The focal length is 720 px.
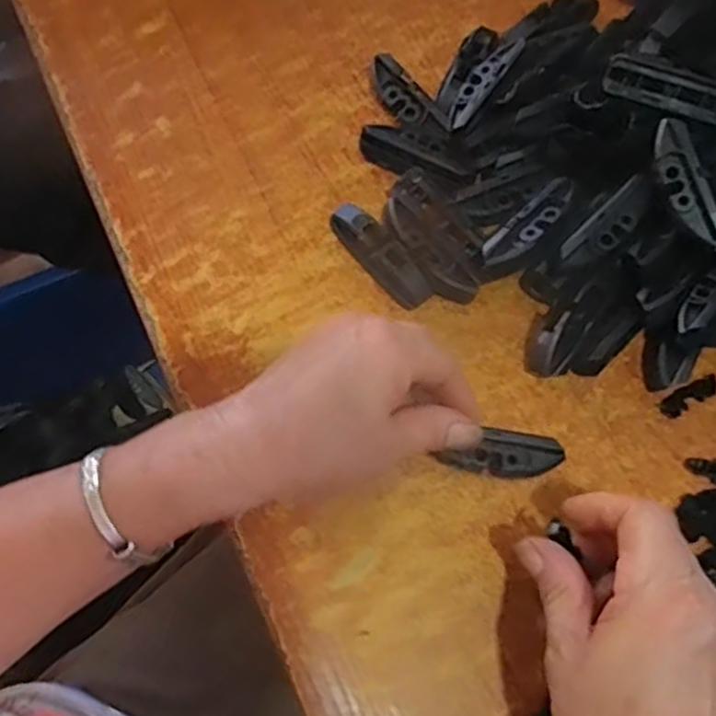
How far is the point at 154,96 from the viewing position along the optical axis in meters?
0.45

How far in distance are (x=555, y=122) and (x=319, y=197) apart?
142 mm

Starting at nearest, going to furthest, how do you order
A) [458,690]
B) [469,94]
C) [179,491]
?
[179,491] < [458,690] < [469,94]

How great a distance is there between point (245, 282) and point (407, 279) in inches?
3.59

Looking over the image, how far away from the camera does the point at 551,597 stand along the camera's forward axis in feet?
1.01

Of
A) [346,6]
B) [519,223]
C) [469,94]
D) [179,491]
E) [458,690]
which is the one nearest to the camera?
[179,491]

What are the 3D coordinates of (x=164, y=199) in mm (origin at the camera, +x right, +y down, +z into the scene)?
(-113, -93, 422)

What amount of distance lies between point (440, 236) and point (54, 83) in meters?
0.26

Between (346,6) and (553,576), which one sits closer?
(553,576)

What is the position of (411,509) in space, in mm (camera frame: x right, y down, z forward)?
(28, 78, 373)

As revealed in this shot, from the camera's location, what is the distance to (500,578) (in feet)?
1.19

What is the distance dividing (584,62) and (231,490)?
1.106 feet

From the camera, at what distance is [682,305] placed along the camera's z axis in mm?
383

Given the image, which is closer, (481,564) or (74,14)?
(481,564)

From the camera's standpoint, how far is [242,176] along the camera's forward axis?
1.411ft

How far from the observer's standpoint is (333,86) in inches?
17.90

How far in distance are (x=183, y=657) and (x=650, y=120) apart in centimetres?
40.3

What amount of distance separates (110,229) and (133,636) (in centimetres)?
24.5

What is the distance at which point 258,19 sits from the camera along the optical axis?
1.537 feet

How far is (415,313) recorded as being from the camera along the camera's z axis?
41.0 centimetres

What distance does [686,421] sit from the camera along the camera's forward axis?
0.40m

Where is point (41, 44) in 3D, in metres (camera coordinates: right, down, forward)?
(-0.197, -0.196, 0.451)

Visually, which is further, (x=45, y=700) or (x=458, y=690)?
(x=45, y=700)
